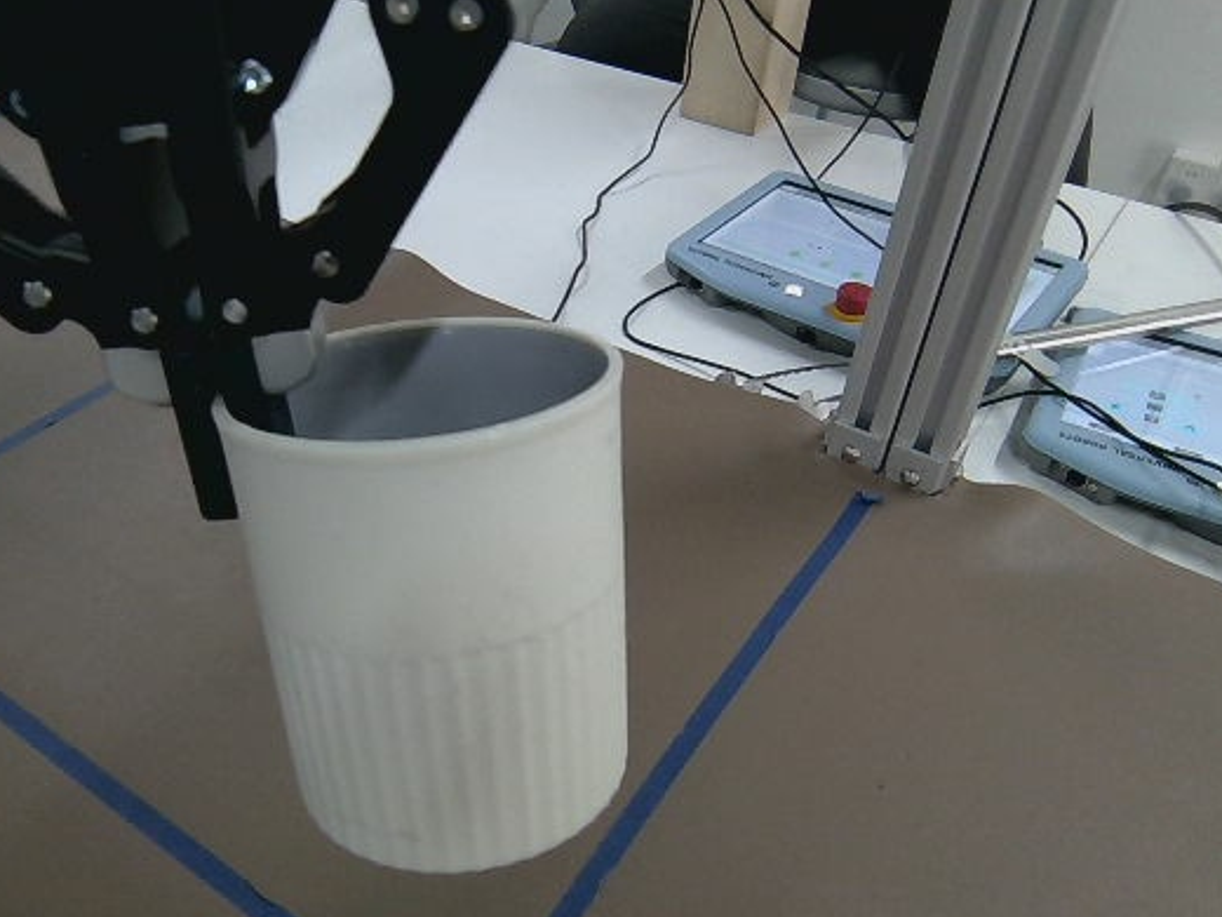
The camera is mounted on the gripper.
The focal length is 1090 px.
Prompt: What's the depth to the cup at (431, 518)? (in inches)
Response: 7.9 in

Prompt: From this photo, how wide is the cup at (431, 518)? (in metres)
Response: 0.077 m

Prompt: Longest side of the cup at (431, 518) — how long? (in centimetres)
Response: 12.5 cm

